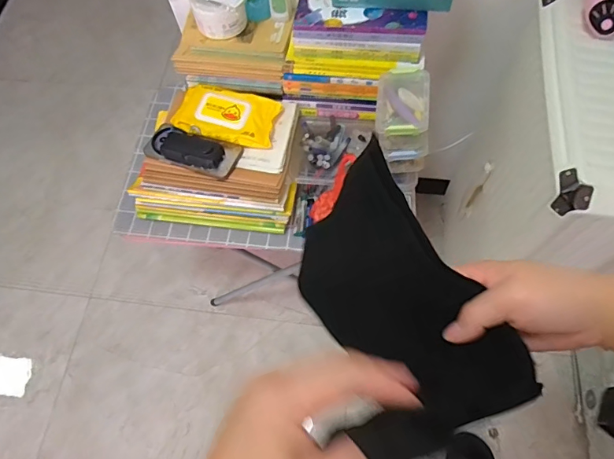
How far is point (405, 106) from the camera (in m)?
0.706
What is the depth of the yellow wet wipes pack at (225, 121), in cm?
83.0
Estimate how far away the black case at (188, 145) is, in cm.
80.5
